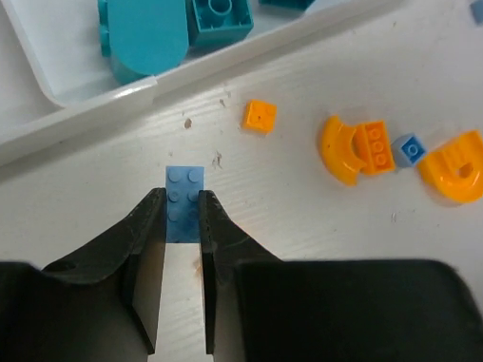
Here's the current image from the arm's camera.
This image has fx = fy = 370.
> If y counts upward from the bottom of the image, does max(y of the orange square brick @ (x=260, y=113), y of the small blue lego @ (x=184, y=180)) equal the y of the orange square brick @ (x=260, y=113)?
yes
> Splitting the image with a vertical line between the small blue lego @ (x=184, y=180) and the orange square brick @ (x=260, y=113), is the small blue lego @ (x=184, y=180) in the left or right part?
left
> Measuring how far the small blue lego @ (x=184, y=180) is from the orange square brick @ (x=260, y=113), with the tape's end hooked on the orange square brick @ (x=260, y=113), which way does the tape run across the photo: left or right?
left
